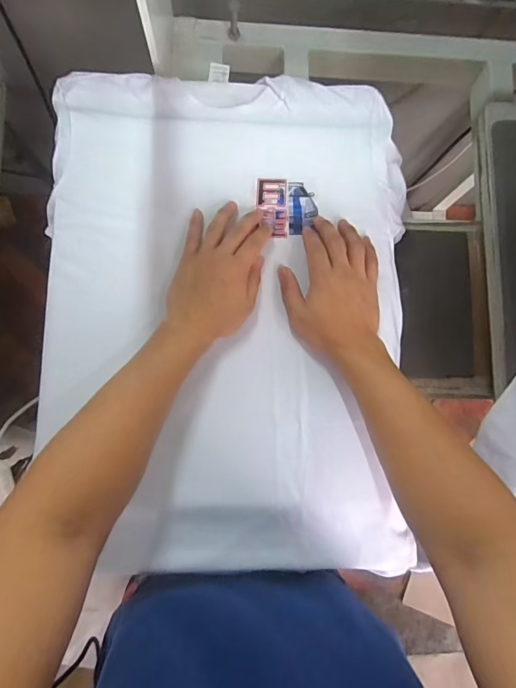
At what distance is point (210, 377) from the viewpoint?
472 millimetres

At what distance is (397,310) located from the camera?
50.4 cm

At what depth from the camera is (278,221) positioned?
0.500m

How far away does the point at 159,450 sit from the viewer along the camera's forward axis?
1.477 feet

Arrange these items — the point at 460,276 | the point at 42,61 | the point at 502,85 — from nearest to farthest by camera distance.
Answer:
the point at 460,276 → the point at 502,85 → the point at 42,61

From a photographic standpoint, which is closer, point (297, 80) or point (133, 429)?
point (133, 429)

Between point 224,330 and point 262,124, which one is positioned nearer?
point 224,330

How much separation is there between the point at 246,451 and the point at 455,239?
1.431ft

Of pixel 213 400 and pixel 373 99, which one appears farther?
pixel 373 99

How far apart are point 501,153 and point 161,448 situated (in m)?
0.587

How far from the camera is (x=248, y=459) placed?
46.6 cm

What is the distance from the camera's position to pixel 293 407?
1.560 feet

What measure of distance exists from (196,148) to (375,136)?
23.2 cm

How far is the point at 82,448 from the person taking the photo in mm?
328

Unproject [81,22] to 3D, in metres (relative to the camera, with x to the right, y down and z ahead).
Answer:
(-0.337, -0.613, 0.764)

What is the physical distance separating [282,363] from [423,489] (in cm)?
20.4

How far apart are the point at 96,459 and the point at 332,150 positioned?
1.491 feet

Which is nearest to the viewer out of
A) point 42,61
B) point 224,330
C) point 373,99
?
point 224,330

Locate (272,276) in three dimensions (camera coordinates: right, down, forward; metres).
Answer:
(0.017, -0.081, 0.485)

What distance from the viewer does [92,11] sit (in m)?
0.762

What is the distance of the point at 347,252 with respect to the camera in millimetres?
467

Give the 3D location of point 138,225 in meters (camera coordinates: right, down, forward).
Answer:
(-0.146, -0.145, 0.489)

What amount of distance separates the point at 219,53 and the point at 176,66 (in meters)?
0.075
